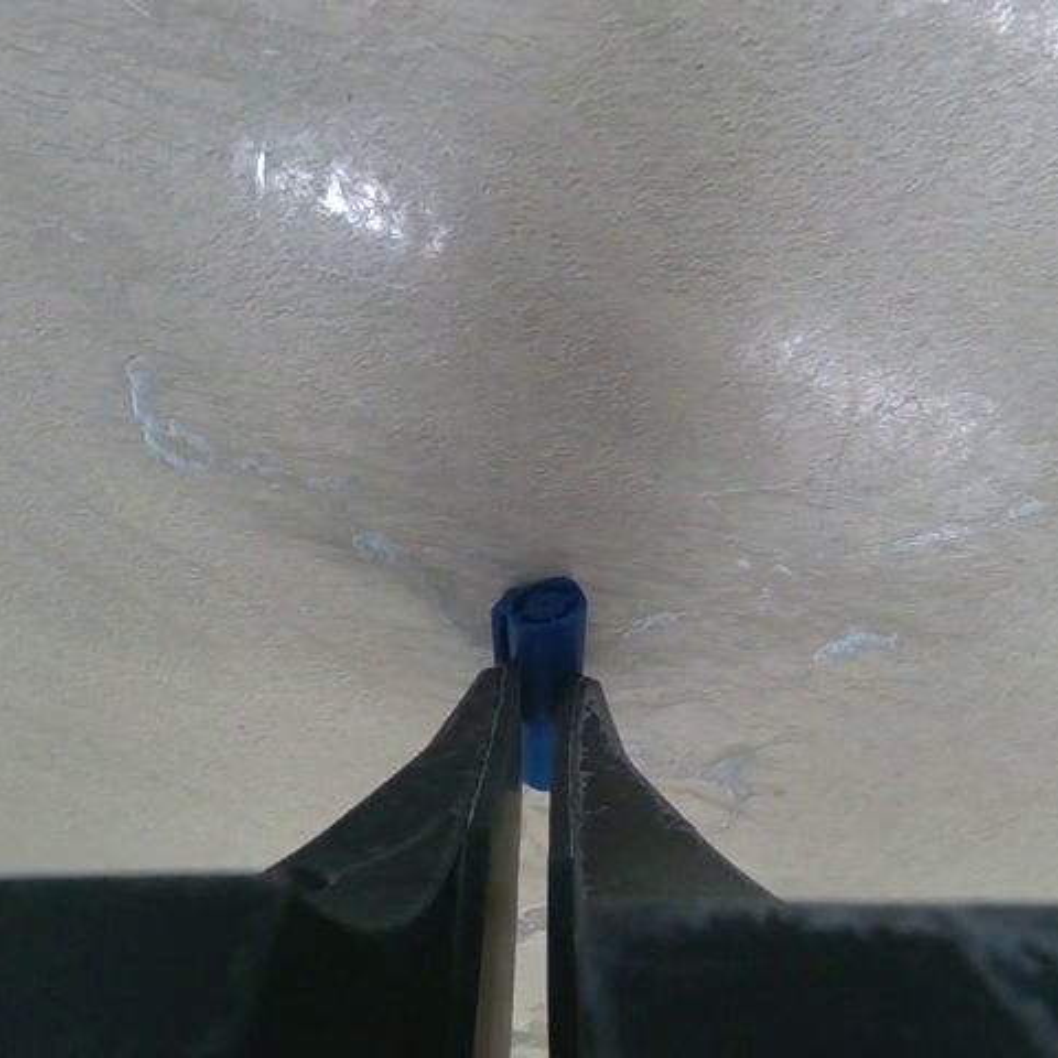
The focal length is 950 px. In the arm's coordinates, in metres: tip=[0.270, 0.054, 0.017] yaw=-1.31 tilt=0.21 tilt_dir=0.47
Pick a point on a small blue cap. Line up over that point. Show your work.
Small blue cap: pixel (543, 629)
Where the gripper would land: (548, 650)
Gap right in the picture ~ 0.000 m
Gap up in the picture ~ 0.012 m
Picture right, in the arm's axes = (cos(yaw), sin(yaw)) = (cos(-1.31), sin(-1.31)) = (0.258, -0.966)
Picture up, in the arm's axes = (-sin(yaw), cos(yaw)) = (0.966, 0.258)
Move = gap right * picture right + gap up * picture up = 0.000 * (0.258, -0.966) + 0.012 * (0.966, 0.258) = (0.012, 0.003) m
Goal = tip + move = (0.270, 0.054) + (0.012, 0.003) = (0.282, 0.057) m
Distance to move = sqrt(0.012**2 + 0.003**2) = 0.012 m
Already lined up (within 0.02 m)? 0.012 < 0.02, so yes
